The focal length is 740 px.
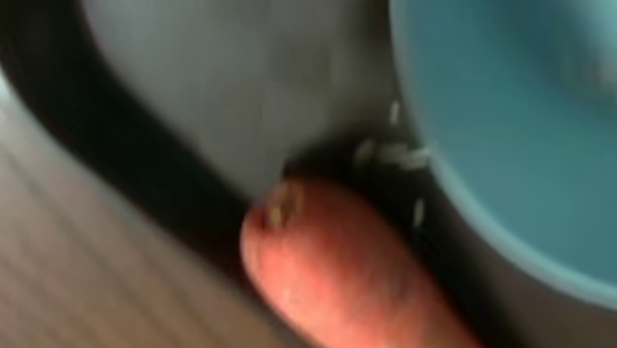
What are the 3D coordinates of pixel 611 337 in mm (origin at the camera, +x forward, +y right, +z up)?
(193, 84, -46)

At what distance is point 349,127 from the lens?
0.157 meters

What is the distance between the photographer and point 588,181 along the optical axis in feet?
0.437

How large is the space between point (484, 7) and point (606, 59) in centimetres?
3.1

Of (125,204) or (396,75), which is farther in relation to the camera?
(125,204)

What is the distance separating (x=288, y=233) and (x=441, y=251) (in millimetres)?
49

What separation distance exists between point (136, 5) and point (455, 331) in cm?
9.8

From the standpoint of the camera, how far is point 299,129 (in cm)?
15.8

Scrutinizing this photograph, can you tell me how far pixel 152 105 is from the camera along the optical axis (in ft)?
0.515

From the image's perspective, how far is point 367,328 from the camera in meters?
0.153

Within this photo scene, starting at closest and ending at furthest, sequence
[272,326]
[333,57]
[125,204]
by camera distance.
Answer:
1. [333,57]
2. [125,204]
3. [272,326]

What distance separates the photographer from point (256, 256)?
14.7cm

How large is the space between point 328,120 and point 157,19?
3.8cm

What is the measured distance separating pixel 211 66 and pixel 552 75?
6.7 centimetres

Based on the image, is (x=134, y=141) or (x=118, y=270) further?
(x=118, y=270)

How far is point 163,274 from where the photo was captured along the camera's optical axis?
188 millimetres

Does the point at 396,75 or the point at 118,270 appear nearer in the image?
the point at 396,75

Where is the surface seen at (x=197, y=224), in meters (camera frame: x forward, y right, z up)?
(0.173, -0.024, -0.012)

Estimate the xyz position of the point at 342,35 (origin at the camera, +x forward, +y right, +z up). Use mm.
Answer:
(145, 7, 27)

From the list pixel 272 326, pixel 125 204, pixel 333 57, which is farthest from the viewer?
pixel 272 326

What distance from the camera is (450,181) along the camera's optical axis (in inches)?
4.33

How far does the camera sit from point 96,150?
163 millimetres
